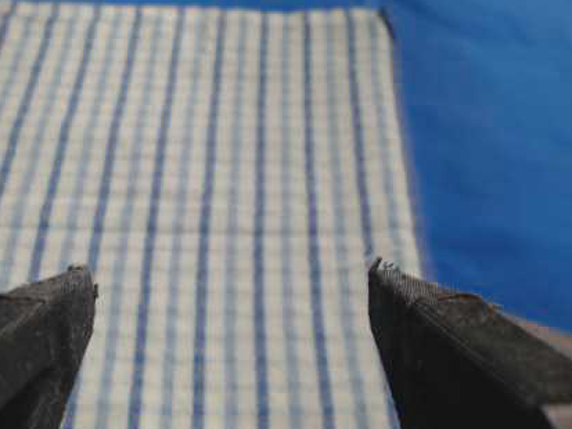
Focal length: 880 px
Prompt: I need to know which is nearer the camera, the spot at 353,280 or the spot at 381,318.
Response: That's the spot at 381,318.

Prompt: The spot at 72,247 or the spot at 558,79, farther from camera?
Response: The more distant is the spot at 558,79.

Prompt: Taking depth into account, what's the distance between the spot at 546,247 and the spot at 72,247 in millimetres?
Response: About 237 mm.

Prompt: Quick one: depth of the spot at 413,338 in millimetres?
Response: 139 mm, roughly.

Prompt: Distance of the spot at 381,318 relative to the spot at 353,280 in millimetres?
Response: Around 266 mm, point to point.

